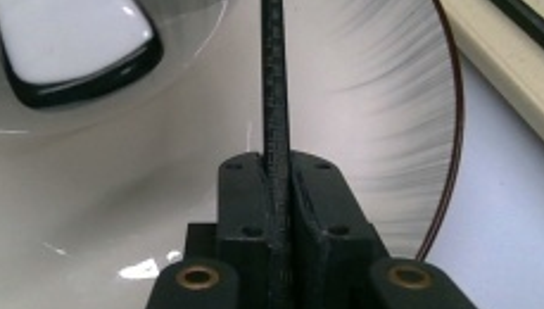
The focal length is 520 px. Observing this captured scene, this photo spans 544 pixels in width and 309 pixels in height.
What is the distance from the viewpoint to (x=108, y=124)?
0.14m

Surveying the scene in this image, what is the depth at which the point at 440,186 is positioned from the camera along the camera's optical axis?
4.40 inches

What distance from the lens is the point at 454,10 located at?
170 millimetres

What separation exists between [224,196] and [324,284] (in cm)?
2.3

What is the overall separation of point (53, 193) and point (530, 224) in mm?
126

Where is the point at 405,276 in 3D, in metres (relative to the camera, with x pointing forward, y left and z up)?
(0.074, -0.018, -0.017)

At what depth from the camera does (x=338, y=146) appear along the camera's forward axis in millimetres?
141

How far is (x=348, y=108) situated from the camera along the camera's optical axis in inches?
5.73

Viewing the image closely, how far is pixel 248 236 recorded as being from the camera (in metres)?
0.08

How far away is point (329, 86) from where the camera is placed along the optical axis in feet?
0.49

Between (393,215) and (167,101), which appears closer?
(393,215)

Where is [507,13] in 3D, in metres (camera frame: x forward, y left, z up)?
(0.170, -0.073, 0.044)

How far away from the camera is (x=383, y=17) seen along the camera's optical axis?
14.7 cm

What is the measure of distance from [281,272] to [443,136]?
0.176 feet

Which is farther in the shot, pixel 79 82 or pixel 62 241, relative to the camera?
pixel 62 241

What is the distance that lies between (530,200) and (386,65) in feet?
0.17

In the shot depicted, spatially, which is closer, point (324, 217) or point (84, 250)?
point (324, 217)
